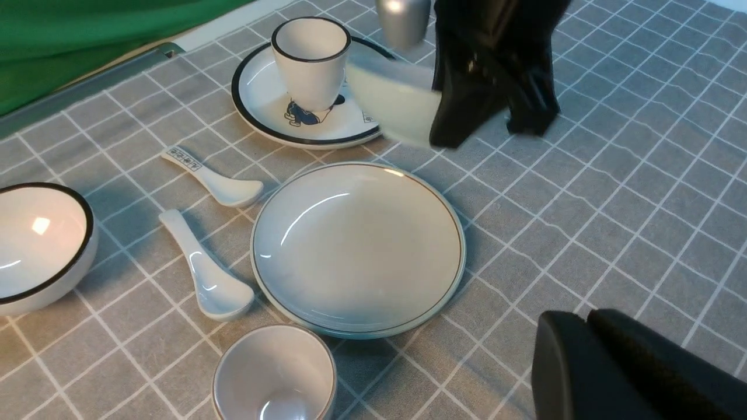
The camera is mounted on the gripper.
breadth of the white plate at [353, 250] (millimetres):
179
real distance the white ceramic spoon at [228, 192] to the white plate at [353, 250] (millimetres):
132
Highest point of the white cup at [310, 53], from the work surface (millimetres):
83
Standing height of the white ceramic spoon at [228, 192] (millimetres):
19
